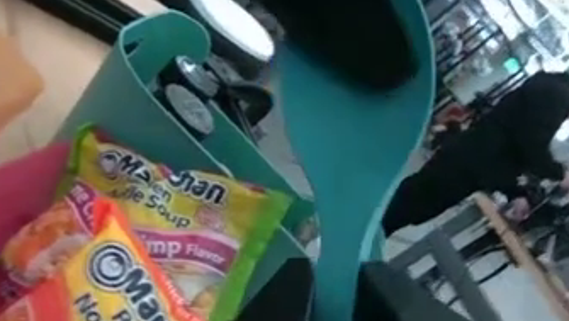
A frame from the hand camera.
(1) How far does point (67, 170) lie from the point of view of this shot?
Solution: 337 mm.
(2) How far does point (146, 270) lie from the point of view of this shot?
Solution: 267 mm.
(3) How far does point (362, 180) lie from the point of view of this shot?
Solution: 107 mm.
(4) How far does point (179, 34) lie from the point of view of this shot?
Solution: 469 mm.
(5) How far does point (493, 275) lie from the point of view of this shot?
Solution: 3019 mm.
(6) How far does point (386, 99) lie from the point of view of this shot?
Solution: 113 mm.
